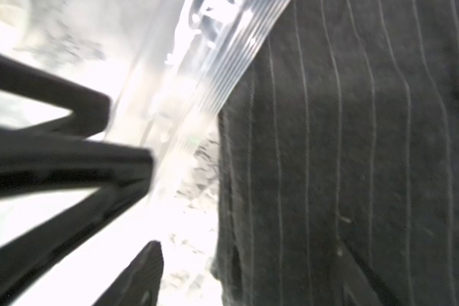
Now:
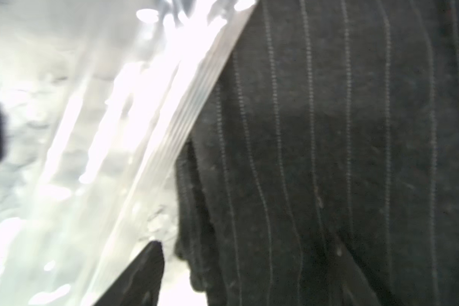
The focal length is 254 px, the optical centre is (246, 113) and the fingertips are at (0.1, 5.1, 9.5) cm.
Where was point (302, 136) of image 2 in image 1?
[329, 178]
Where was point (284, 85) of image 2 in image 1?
[316, 131]
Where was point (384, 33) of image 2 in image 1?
[405, 94]
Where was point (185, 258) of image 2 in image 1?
[219, 277]
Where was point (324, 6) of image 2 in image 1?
[353, 67]
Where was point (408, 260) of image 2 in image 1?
out of view
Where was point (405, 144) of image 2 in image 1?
[424, 193]
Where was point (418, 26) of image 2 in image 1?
[433, 90]
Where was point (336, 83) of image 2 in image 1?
[363, 133]
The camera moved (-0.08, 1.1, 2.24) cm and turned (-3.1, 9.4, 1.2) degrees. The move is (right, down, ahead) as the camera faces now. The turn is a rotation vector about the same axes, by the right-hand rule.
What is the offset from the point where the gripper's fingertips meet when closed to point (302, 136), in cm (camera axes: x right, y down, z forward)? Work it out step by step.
In image 1: (329, 178)
Lens distortion: small, but non-square pixels can throw off triangulation
Depth ≈ 10.5 cm
Right of the camera = (x - centre x) * depth / focal length = (302 - 246) * 10.5 / 254 = 2.3 cm
Down from the camera = (y - centre y) * depth / focal length = (136 - 113) * 10.5 / 254 = 1.0 cm
Offset = (right, down, depth) - fingertips = (2.3, 1.0, 10.5) - (0.1, 5.1, 9.5) = (2.2, -4.1, 1.0) cm
If I closed now, would that point be between the fingertips? no
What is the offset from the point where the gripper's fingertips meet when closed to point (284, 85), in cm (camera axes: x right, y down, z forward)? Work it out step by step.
In image 1: (316, 131)
Lens distortion: small, but non-square pixels can throw off triangulation
Depth ≈ 10.2 cm
Right of the camera = (x - centre x) * depth / focal length = (284 - 246) * 10.2 / 254 = 1.5 cm
Down from the camera = (y - centre y) * depth / focal length = (85 - 113) * 10.2 / 254 = -1.1 cm
Offset = (right, down, depth) - fingertips = (1.5, -1.1, 10.2) - (0.1, 5.1, 9.5) = (1.4, -6.2, 0.7) cm
If I closed now, would that point be between the fingertips? no
